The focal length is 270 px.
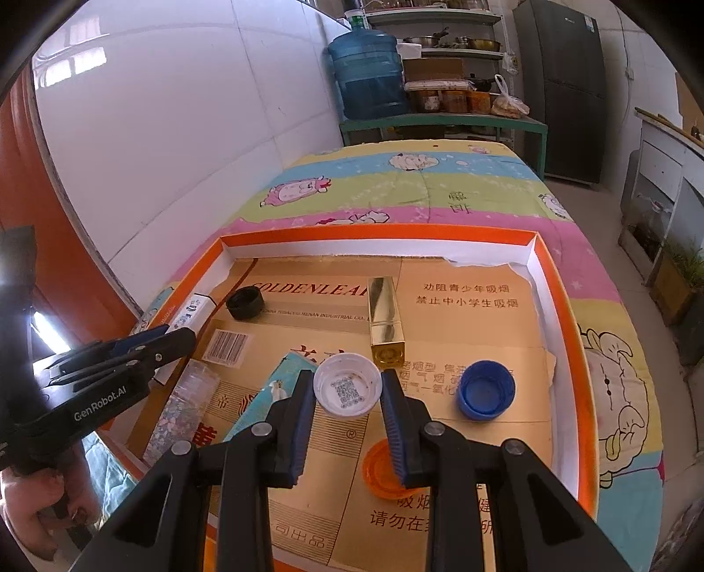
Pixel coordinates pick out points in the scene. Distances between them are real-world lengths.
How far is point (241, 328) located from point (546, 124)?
2.105m

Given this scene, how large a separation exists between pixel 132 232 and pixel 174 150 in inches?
5.37

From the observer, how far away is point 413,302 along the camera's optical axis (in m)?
0.182

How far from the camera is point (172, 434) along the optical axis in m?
0.125

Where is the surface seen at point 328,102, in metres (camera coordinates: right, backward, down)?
(-0.074, -0.753, -0.729)

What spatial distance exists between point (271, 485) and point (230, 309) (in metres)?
0.159

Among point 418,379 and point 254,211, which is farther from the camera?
point 254,211

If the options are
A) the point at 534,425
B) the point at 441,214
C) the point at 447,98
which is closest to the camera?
the point at 534,425

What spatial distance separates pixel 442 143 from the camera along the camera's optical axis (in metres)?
0.481

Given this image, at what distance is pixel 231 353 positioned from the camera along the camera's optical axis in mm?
179

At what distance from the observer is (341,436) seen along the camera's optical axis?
13.0cm

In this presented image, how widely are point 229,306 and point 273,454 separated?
15.4cm

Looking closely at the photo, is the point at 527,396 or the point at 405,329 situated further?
the point at 405,329

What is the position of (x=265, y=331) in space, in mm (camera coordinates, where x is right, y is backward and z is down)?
(-60, -187, 17)

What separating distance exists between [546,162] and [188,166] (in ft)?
6.931

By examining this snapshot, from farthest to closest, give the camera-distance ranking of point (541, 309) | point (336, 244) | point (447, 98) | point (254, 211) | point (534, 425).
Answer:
point (447, 98) → point (254, 211) → point (336, 244) → point (541, 309) → point (534, 425)

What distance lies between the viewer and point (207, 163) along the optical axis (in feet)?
1.119

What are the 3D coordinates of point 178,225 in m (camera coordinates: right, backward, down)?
(-0.238, -0.312, -0.116)

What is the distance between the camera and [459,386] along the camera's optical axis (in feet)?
0.404

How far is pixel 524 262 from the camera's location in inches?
7.03

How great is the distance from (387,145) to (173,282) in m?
0.500

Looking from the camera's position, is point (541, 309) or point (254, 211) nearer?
point (541, 309)

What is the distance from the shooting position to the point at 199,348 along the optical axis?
0.189 metres
